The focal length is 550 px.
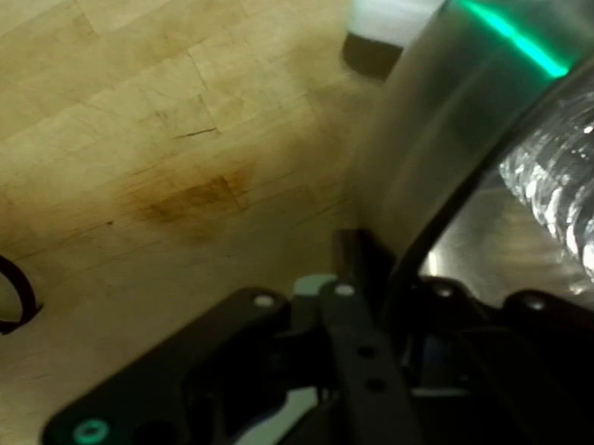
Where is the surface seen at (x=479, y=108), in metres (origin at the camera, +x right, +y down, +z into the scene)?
(0.036, -0.022, 0.111)

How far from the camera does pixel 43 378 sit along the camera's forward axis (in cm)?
39.4

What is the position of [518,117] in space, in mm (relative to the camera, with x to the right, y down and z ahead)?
(40, -19, 102)

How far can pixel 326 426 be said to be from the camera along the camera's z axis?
0.088 metres

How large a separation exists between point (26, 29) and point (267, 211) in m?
0.161

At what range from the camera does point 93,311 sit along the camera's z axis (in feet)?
1.187

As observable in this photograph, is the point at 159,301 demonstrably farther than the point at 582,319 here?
Yes

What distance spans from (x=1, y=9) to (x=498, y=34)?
0.259 m

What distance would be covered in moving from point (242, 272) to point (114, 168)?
0.100 m

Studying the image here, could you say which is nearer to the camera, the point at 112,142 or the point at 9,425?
the point at 112,142

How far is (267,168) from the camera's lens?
308 millimetres

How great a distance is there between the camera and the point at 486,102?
0.359ft

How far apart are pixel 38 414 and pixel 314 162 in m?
0.294

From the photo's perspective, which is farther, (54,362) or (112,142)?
(54,362)

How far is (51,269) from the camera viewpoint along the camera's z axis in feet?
1.139

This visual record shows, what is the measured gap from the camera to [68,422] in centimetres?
8.5

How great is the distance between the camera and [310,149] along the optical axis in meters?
0.302

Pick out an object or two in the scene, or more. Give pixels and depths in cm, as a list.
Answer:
- tabletop [73,127]: 30.0 cm
